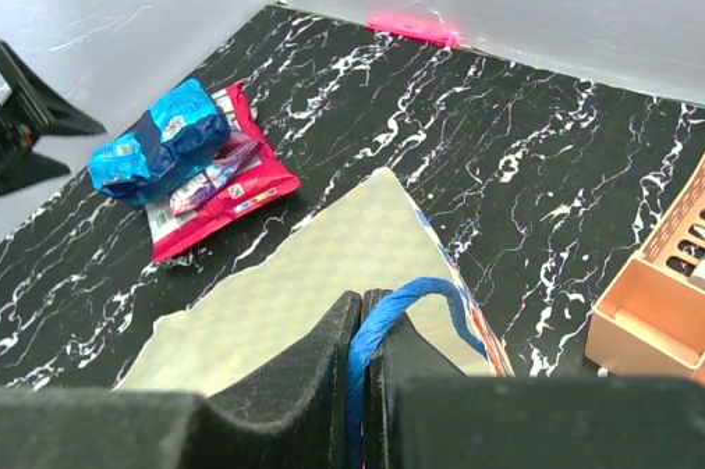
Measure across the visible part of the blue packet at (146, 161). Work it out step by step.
Actual size: about 16.1 cm
Opposite edges: (106, 194), (217, 105)
Size in pixels = sqrt((217 - 106)^2 + (194 - 105)^2) = 142 px
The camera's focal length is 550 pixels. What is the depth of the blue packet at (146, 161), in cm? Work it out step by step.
Depth = focal length * actual size / size in pixels = 550 * 16.1 / 142 = 62.4 cm
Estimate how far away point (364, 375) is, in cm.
10.4
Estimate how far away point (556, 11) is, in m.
0.685
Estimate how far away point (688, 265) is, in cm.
52.4
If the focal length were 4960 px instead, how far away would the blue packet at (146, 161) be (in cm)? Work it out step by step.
Depth = focal length * actual size / size in pixels = 4960 * 16.1 / 142 = 562.4 cm
